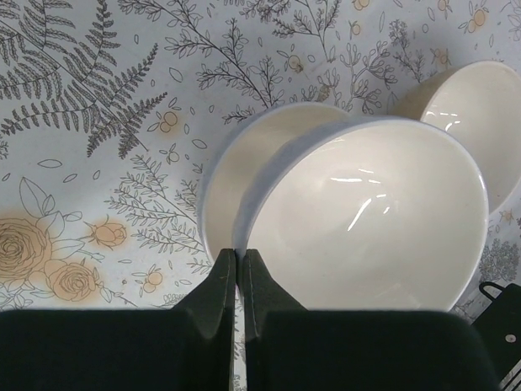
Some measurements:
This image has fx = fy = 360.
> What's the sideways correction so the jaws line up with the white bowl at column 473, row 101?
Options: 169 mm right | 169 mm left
169 mm right
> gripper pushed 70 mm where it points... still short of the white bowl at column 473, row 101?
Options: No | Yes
Yes
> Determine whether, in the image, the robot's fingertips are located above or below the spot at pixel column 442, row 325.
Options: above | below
above
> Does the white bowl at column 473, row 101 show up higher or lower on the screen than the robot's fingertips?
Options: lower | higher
higher
